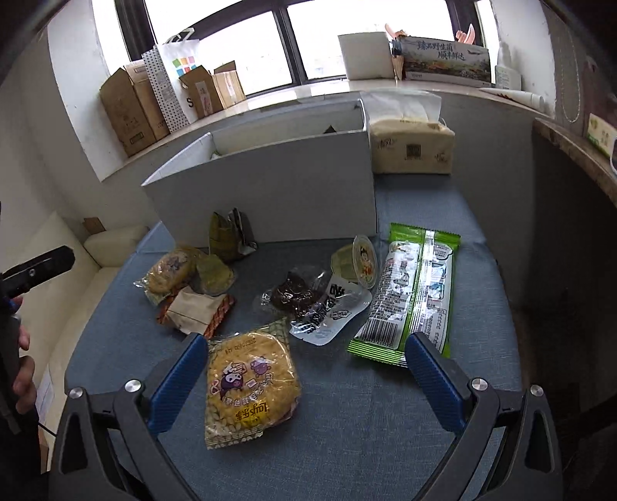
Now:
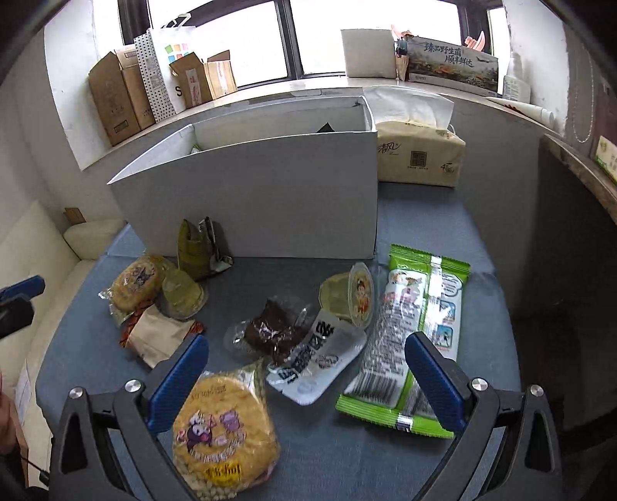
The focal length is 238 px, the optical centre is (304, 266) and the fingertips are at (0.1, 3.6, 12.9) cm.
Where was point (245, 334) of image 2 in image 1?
[270, 298]
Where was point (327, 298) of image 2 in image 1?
[337, 265]
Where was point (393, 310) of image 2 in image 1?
[392, 271]
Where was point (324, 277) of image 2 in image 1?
[335, 250]
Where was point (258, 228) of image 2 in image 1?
[278, 216]
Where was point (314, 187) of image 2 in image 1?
[321, 178]
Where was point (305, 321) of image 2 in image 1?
[320, 286]
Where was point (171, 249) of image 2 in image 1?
[201, 240]
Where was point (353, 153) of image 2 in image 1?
[349, 150]
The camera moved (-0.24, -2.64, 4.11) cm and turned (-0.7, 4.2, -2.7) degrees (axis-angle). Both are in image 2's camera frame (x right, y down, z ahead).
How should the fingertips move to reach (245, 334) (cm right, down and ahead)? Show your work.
Same point in image 1: (270, 298)
Lens distortion: small
Corrected for the turn = (270, 298) rotated by (0.7, -4.2, 2.7) degrees = (251, 293)
Disparity in y = 293 - 334 = -41 px
Pixels from centre = 293 - 266 = 27 px
Depth = (focal length × move down - pixels from centre × move ahead) / disparity = (238 × (-2.64) - 27 × 4.11) / (-41) = (-628.32 - 110.97) / (-41) = -739.29 / (-41) = 18.0 cm
Right of the camera ≈ -4.7 cm
Down from the camera ≈ 5.4 cm
From the fingertips = (right, down, depth) - fingertips = (-4.7, 5.4, 18.0) - (0.1, 3.6, 12.9) = (-4.8, 1.8, 5.1) cm
Would closing now pinch that exact spot? no
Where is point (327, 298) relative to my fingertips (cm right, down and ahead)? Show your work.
Same point in image 1: (337, 265)
Lens distortion: small
Corrected for the turn = (337, 265) rotated by (0.7, -4.2, 2.7) degrees = (319, 263)
Disparity in y = 263 - 298 = -35 px
Pixels from centre = 263 - 266 = -3 px
Depth = (focal length × move down - pixels from centre × move ahead) / disparity = (238 × (-2.64) - (-3) × 4.11) / (-35) = (-628.32 - (-12.33)) / (-35) = -615.99 / (-35) = 17.6 cm
Right of the camera = (x - centre x) × depth / focal length = (327 - 304) × 17.6 / 238 = 1.7 cm
Down from the camera = (y - centre y) × depth / focal length = (298 - 266) × 17.6 / 238 = 2.4 cm
From the fingertips = (right, down, depth) - fingertips = (1.7, 2.4, 17.6) - (0.1, 3.6, 12.9) = (1.6, -1.2, 4.7) cm
Would closing now pinch that exact spot? no
